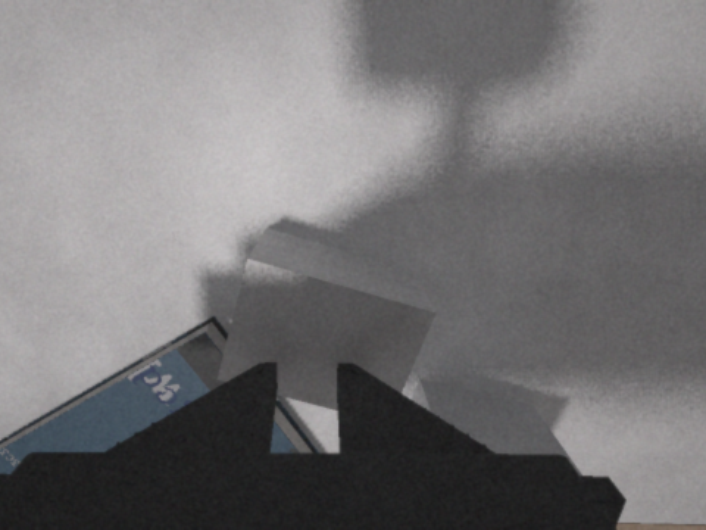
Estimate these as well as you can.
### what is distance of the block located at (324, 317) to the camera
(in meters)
0.120 m

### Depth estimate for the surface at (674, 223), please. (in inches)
6.0 in

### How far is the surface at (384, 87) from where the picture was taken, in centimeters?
13.4 cm

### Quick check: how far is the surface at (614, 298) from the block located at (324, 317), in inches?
4.4 in

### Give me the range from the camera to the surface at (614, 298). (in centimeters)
16.2 cm

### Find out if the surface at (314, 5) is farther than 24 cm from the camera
no

